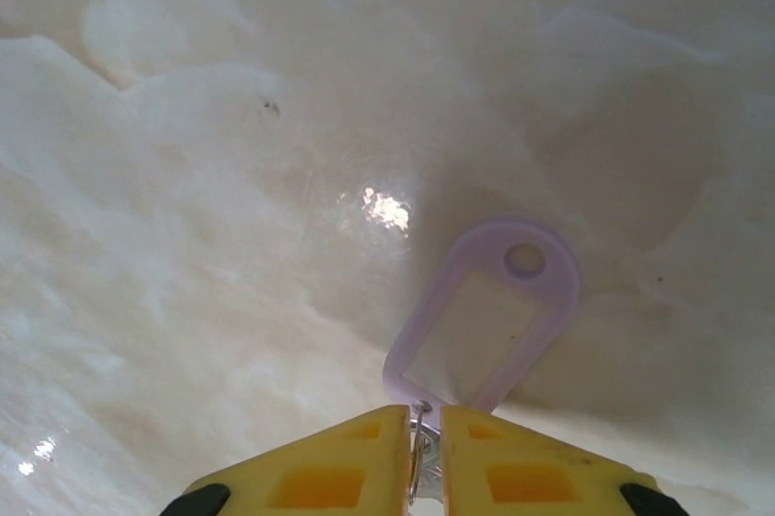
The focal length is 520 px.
TCP lateral offset to the lilac translucent plastic tag at (490, 325) = right by 0.4 inches
Image-frame vertical shift to point the gripper at the lilac translucent plastic tag at (490, 325) = up
